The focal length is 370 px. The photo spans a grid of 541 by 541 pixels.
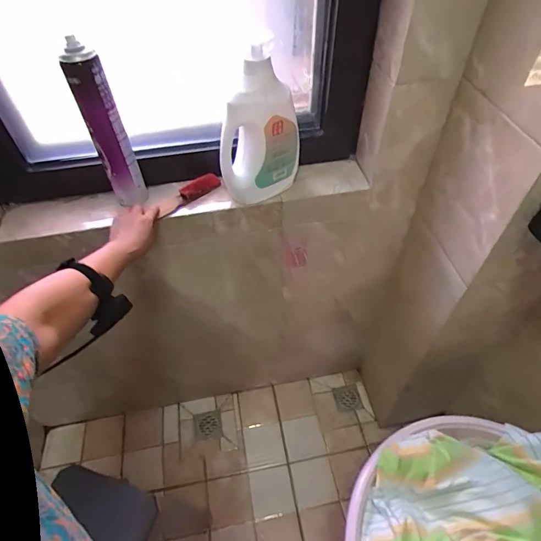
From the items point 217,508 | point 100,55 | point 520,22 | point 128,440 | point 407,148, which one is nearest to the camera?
point 520,22

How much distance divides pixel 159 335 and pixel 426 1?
3.207 ft

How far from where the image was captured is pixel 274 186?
31.42 inches

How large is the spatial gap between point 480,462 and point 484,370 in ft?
1.278

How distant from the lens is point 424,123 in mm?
737

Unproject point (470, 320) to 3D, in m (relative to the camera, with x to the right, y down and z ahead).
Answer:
(0.492, 0.122, 0.916)

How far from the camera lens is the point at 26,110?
87.0cm

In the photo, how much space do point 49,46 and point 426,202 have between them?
2.667ft

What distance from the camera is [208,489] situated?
1.310 m

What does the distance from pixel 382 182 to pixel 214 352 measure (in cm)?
74.6

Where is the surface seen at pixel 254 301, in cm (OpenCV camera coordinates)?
(-4.6, 8.7, 105.0)

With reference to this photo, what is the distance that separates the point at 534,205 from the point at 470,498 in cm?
54.5

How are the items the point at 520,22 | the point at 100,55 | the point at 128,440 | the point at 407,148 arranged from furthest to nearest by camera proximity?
1. the point at 128,440
2. the point at 407,148
3. the point at 100,55
4. the point at 520,22

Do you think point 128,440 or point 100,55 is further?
point 128,440

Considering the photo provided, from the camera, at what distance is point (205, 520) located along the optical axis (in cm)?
119.0

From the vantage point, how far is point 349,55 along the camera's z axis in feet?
2.495

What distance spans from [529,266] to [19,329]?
84.4 cm

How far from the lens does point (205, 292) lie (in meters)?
0.985

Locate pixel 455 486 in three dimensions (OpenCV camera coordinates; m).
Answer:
(0.358, 0.419, 0.722)

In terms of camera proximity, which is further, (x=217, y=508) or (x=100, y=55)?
(x=217, y=508)

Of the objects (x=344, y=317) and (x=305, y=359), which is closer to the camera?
(x=344, y=317)

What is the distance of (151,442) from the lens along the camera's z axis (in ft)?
4.567

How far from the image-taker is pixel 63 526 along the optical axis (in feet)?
0.973
